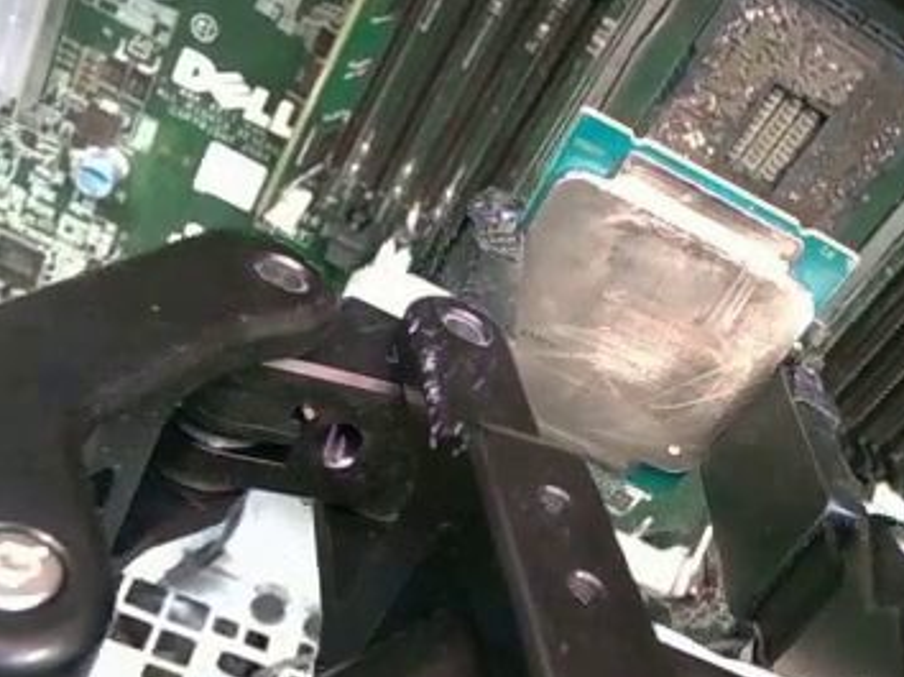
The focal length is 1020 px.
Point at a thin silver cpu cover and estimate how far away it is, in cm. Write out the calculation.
Pixel: (662, 302)
Opposite edges: (523, 263), (759, 378)
Apparent size = sqrt((759 - 523)^2 + (378 - 263)^2) = 263 px
Real size ≈ 3.9 cm
Depth = focal length * real size / apparent size = 1020 * 3.9 / 263 = 15.1 cm
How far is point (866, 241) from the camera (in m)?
0.225
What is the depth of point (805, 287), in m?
0.144
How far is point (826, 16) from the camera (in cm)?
19.4
